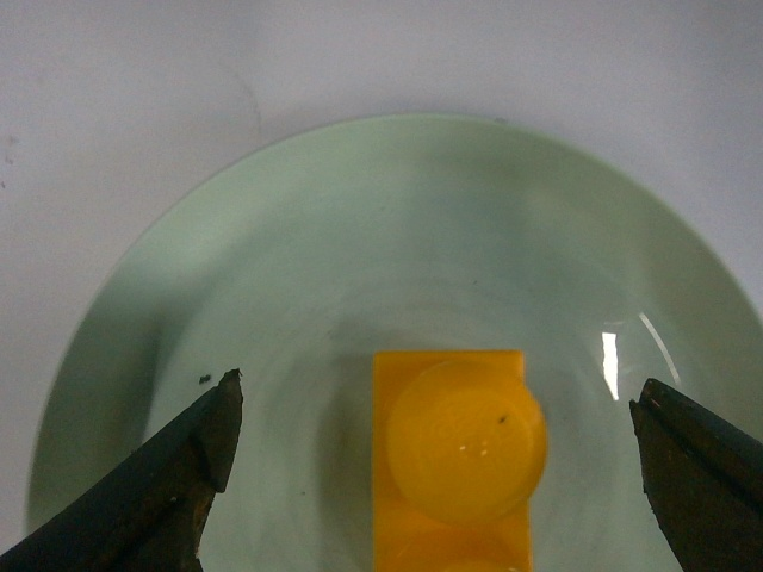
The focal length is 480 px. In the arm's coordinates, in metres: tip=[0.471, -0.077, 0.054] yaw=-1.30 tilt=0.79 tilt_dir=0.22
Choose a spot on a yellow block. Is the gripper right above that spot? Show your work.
Yellow block: pixel (459, 453)
Spot straight below the gripper: (434, 406)
Gap right in the image ~ 0.002 m
Gap up in the image ~ -0.008 m
Image right, in the arm's axes = (cos(yaw), sin(yaw)) = (cos(-1.30), sin(-1.30)) = (0.267, -0.964)
Image up, in the arm's axes = (-sin(yaw), cos(yaw)) = (0.964, 0.267)
Move = gap right * image right + gap up * image up = 0.002 * (0.267, -0.964) + (-0.008) * (0.964, 0.267) = (-0.007, -0.004) m
Target = tip + move = (0.471, -0.077) + (-0.007, -0.004) = (0.464, -0.081) m
Distance to move = sqrt((-0.007)**2 + (-0.004)**2) = 0.008 m
Lined up (within 0.02 m)? 0.008 < 0.02, so yes
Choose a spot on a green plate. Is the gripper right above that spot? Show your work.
Green plate: pixel (359, 203)
Spot straight below the gripper: (434, 406)
Gap right in the image ~ -0.016 m
Gap up in the image ~ 0.056 m
Image right, in the arm's axes = (cos(yaw), sin(yaw)) = (cos(-1.30), sin(-1.30)) = (0.267, -0.964)
Image up, in the arm's axes = (-sin(yaw), cos(yaw)) = (0.964, 0.267)
Move = gap right * image right + gap up * image up = -0.016 * (0.267, -0.964) + 0.056 * (0.964, 0.267) = (0.050, 0.030) m
Target = tip + move = (0.471, -0.077) + (0.050, 0.030) = (0.521, -0.047) m
Distance to move = sqrt(0.050**2 + 0.030**2) = 0.058 m
Lined up (within 0.02 m)? 0.058 >= 0.02, so no
